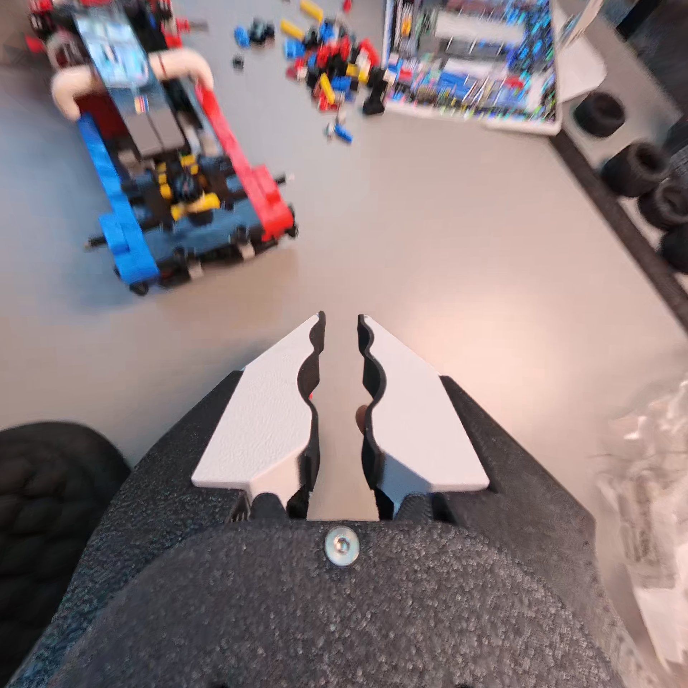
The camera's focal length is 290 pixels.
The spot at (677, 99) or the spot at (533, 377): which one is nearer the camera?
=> The spot at (533, 377)
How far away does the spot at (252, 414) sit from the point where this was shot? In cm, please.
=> About 7.9 centimeters
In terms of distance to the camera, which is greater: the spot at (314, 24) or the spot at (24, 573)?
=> The spot at (314, 24)
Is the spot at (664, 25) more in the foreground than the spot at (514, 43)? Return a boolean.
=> False
